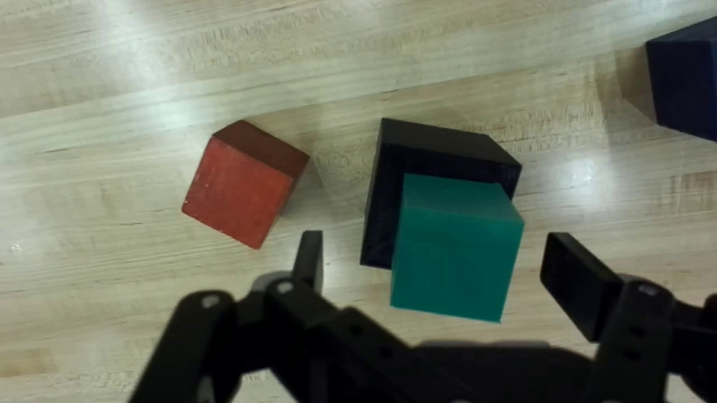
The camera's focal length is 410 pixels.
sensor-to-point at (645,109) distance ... 239 millimeters
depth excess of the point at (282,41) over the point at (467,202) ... 80 millimeters
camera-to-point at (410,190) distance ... 171 millimeters
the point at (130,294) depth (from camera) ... 321 millimeters
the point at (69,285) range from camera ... 323 millimeters
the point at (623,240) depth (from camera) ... 269 millimeters
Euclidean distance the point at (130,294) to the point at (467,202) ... 281 millimeters
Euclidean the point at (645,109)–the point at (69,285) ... 420 millimeters
